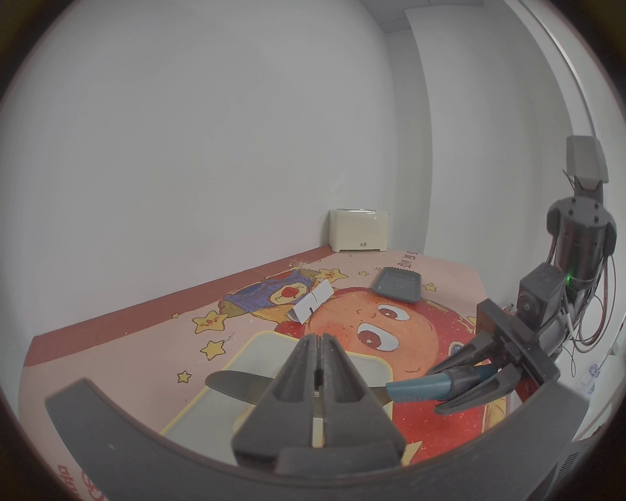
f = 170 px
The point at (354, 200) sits 84.9 cm from the camera.
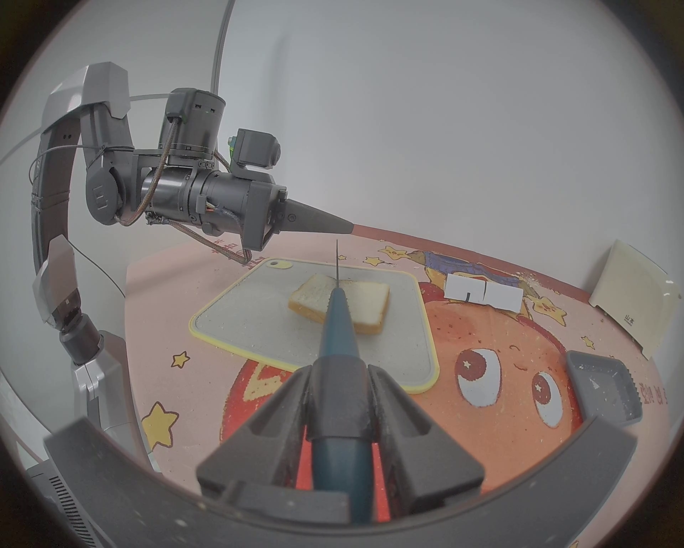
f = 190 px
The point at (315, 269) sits 29.4 cm from the camera.
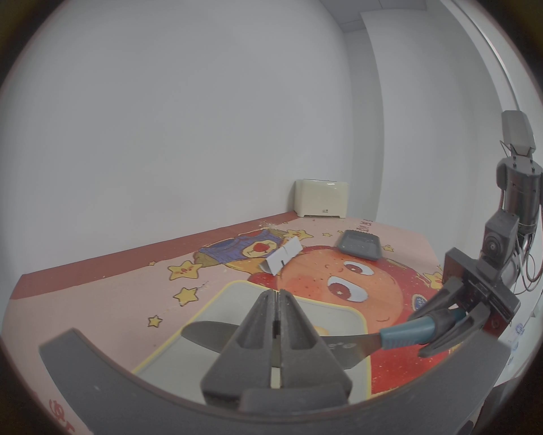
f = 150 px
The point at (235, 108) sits 39.8 cm from the camera.
